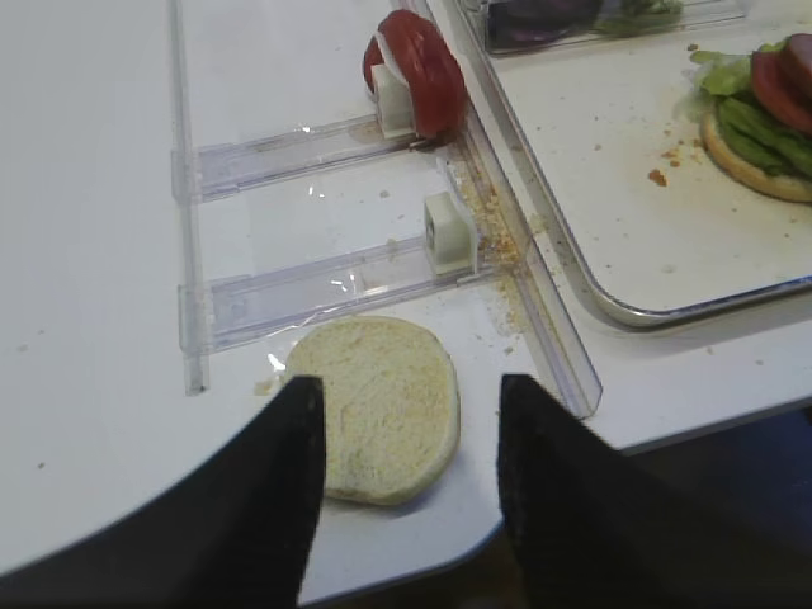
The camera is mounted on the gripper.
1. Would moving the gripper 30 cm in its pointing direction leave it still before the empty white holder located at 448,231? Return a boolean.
False
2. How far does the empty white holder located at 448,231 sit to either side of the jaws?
0.020 m right or so.
